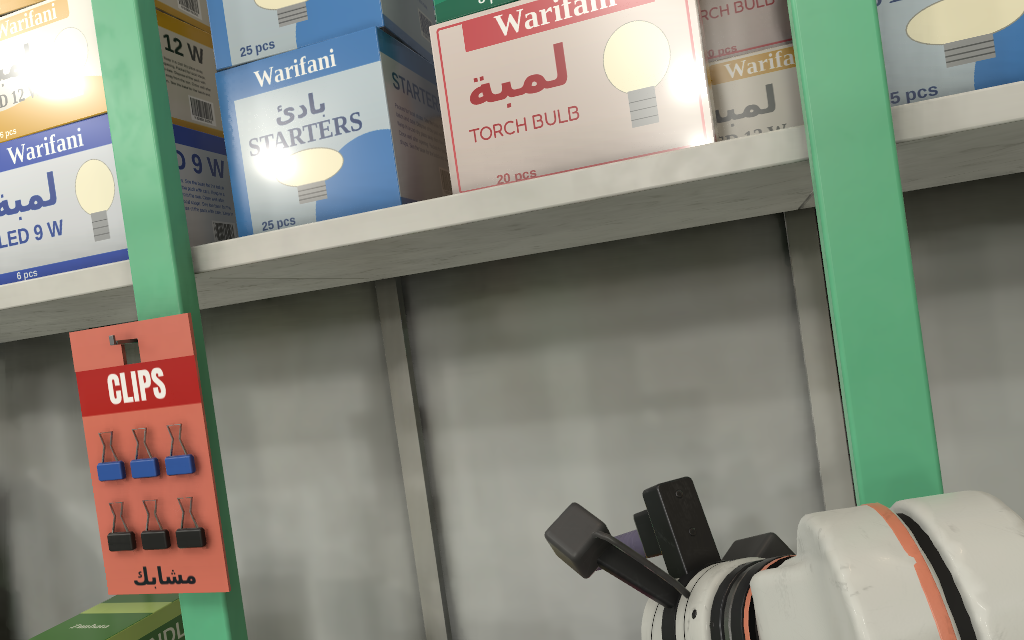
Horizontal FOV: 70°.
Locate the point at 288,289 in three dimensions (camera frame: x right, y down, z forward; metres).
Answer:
(-0.271, -0.037, 0.880)

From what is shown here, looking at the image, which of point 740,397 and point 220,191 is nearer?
point 220,191

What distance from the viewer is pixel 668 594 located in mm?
351

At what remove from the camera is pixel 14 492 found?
1163mm

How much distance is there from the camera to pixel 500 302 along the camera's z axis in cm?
90.3

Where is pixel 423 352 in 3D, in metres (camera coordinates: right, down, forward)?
(-0.114, 0.042, 0.938)

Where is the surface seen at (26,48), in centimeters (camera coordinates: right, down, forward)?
(-43.1, -24.1, 64.5)

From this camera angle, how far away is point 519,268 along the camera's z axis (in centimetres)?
89.4

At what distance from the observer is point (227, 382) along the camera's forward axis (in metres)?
1.031

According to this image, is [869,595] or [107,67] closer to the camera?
[869,595]

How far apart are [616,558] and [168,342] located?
1.160ft

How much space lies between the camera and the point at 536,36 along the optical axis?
1.678 feet

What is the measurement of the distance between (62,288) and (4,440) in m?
0.726

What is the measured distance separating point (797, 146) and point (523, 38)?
0.203 m

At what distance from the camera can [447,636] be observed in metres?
0.933

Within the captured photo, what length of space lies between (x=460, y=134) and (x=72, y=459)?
940 mm

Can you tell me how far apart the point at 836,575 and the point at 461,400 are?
712mm

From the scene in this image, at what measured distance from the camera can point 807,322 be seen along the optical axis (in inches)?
30.90

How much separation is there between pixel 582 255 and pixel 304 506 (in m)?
0.517

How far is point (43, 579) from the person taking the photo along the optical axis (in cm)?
115.4

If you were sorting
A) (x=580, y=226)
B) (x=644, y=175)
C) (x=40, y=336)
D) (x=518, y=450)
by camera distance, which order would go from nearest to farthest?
1. (x=644, y=175)
2. (x=580, y=226)
3. (x=518, y=450)
4. (x=40, y=336)

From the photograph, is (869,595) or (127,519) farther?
(127,519)

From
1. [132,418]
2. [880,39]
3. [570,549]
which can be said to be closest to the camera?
[570,549]
